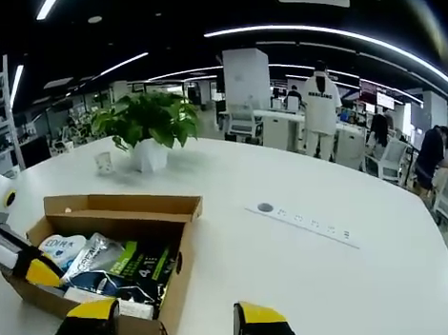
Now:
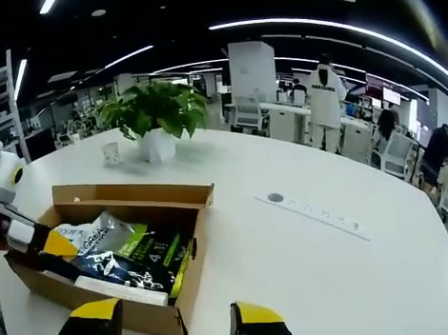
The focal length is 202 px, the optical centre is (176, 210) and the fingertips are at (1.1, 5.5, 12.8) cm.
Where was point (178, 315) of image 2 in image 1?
[162, 328]
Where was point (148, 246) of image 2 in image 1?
[139, 262]
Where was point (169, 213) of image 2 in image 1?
[157, 227]
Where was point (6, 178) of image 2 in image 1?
out of view
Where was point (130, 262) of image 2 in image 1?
[120, 278]
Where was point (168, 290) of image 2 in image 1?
[157, 303]
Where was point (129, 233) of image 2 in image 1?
[119, 251]
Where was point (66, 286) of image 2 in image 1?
[56, 298]
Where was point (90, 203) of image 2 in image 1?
[80, 215]
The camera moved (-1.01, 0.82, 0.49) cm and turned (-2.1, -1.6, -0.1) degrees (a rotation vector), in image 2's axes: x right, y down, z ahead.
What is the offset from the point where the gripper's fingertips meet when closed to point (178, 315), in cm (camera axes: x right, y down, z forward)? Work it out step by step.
Same point in image 1: (162, 328)
Lens distortion: too large to triangulate
Estimated depth: about 16.1 cm
Right of the camera: about 0.2 cm
Down from the camera: about 9.3 cm
Offset = (right, down, depth) - fingertips = (0.2, 9.3, 16.1) - (1.1, 5.5, 12.8) = (-0.9, 3.8, 3.3) cm
Would the fingertips close on that exact spot? no
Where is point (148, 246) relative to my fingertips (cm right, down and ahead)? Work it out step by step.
Same point in image 1: (139, 262)
Lens distortion: small
With the camera's turn undone = (139, 262) rotated by (2.1, 1.6, 0.1) degrees = (145, 254)
Disparity in y = 254 - 246 = 8 px, too small to triangulate
Estimated depth: about 27.5 cm
Right of the camera = (x - centre x) * depth / focal length = (148 - 176) * 27.5 / 202 = -3.8 cm
Down from the camera = (y - centre y) * depth / focal length = (246 - 210) * 27.5 / 202 = 4.9 cm
Offset = (right, down, depth) - fingertips = (-3.8, 4.9, 27.5) - (1.1, 5.5, 12.8) = (-4.9, -0.6, 14.7) cm
Would the fingertips close on that exact spot? no
